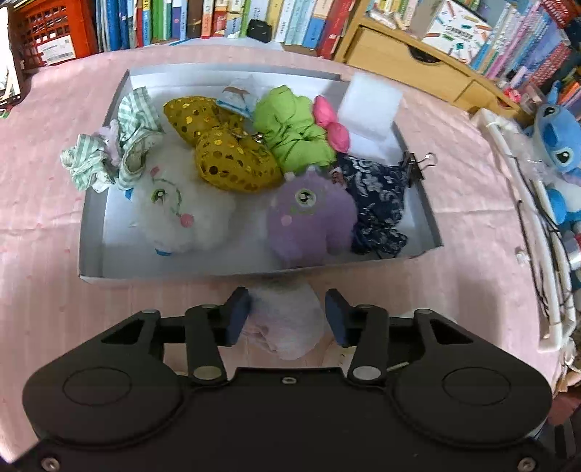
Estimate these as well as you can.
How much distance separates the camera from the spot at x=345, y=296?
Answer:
220 mm
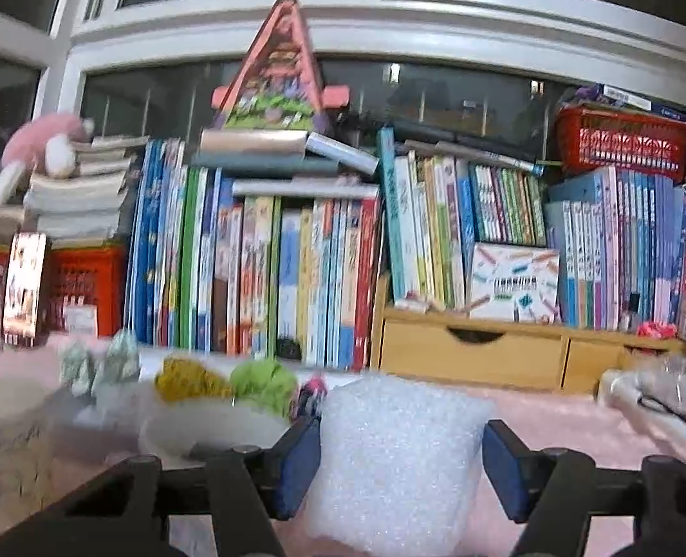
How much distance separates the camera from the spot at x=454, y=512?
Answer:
127 mm
